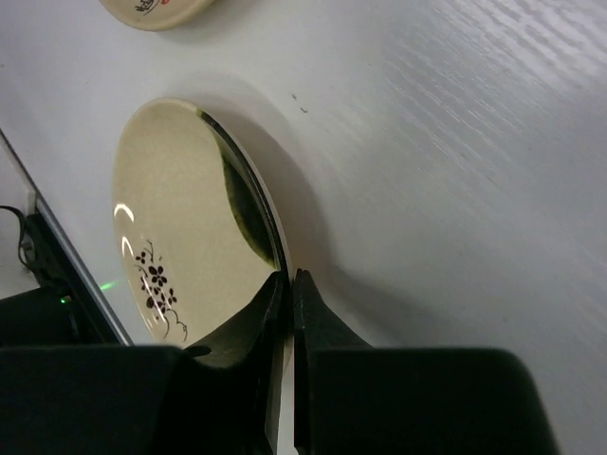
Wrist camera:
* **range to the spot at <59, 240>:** 33.6 cm
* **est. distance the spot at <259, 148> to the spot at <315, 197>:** 3.4 cm
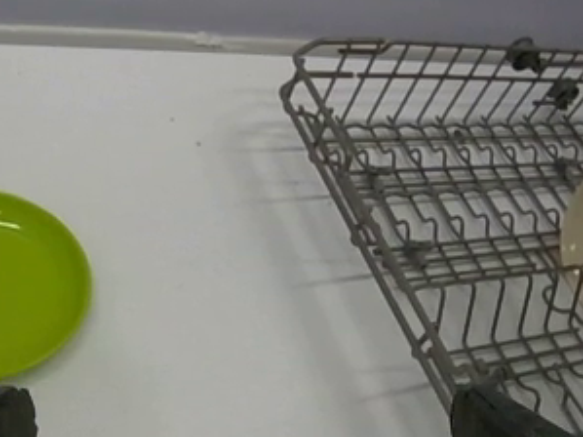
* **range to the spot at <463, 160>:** 74.0 cm
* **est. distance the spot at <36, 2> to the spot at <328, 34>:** 29.9 cm
